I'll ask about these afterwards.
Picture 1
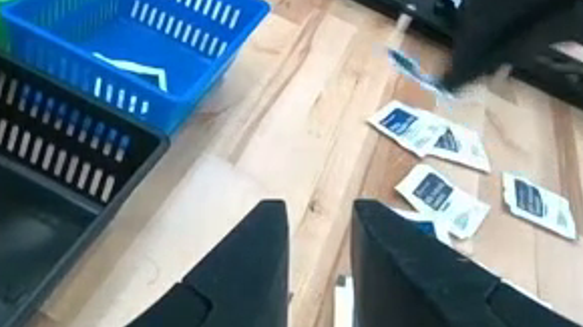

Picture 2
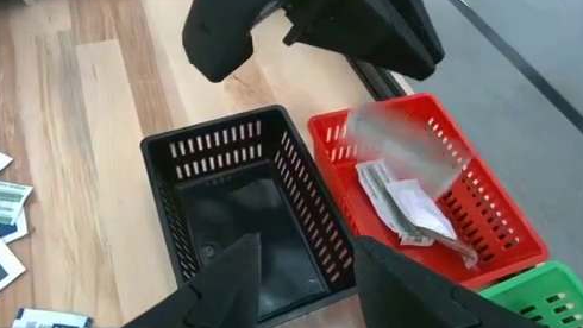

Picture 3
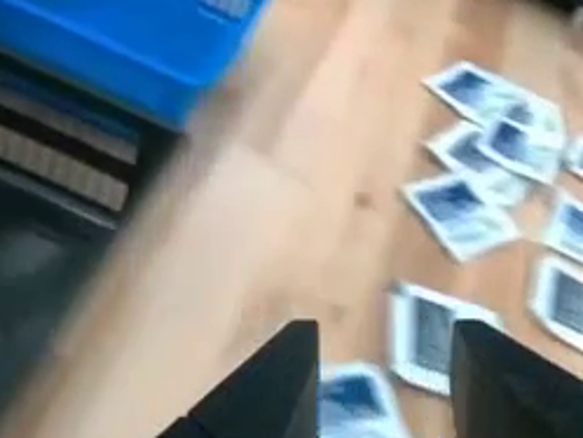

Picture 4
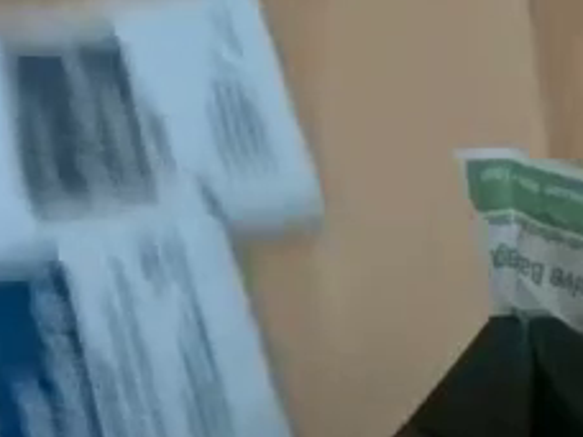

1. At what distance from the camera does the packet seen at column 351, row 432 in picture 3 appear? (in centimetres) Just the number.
28.6
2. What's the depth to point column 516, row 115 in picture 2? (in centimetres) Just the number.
161.8
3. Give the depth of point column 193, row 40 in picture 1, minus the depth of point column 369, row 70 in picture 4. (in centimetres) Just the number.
29.8
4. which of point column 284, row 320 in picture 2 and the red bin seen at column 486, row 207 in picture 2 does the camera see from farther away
red bin seen at column 486, row 207 in picture 2
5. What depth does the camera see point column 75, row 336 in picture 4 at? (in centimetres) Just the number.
13.1
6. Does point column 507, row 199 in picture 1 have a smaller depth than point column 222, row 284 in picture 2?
no
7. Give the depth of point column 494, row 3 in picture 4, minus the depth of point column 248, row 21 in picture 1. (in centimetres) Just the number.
-27.3
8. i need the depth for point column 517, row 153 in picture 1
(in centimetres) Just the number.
52.5
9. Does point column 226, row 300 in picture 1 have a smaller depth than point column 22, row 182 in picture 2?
yes
